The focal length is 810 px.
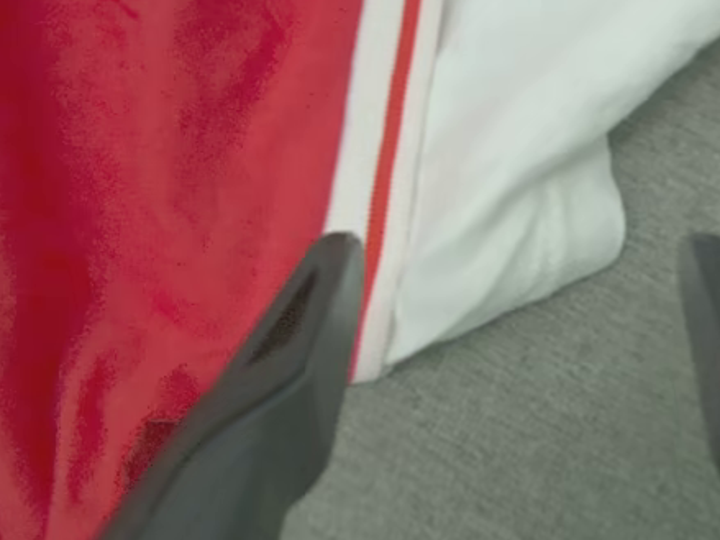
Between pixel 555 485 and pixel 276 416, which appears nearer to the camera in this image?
pixel 276 416

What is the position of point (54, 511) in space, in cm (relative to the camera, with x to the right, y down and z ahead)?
(-5.5, 4.4, 16.3)

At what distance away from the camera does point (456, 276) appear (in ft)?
0.502

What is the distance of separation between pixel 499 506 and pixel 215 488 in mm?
95

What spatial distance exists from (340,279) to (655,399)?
0.286ft

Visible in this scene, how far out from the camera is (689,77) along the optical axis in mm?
162

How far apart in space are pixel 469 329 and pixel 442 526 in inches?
1.53

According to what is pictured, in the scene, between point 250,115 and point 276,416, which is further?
point 250,115

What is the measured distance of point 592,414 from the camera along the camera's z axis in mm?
158

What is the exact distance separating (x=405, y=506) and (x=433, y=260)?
0.050 m

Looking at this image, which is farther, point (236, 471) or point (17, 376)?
point (17, 376)

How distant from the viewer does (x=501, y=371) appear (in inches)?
6.35

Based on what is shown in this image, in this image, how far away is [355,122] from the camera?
16.2 cm

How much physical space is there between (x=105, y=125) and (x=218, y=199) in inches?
1.17

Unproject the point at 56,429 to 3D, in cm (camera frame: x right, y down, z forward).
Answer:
(-5.6, 3.0, 16.7)

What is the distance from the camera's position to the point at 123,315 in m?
0.171

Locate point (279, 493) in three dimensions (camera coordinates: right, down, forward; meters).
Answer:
(-0.008, 0.022, 0.085)

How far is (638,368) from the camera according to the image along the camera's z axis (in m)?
0.157

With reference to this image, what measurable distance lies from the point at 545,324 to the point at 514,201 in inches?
1.08

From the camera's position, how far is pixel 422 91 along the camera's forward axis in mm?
158

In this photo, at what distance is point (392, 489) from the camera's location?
16.3cm
